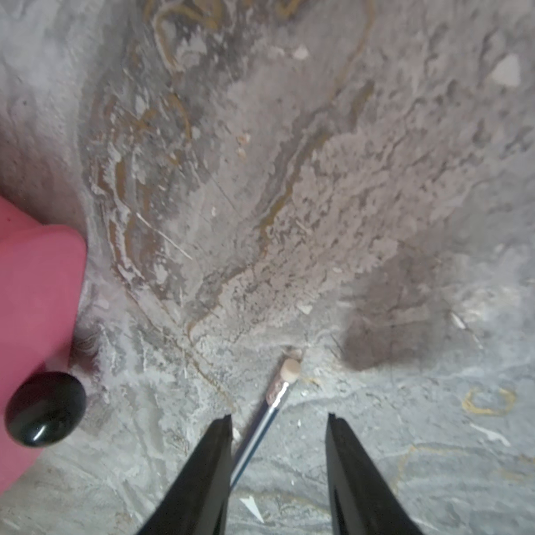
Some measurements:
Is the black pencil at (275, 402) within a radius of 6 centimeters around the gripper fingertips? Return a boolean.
True
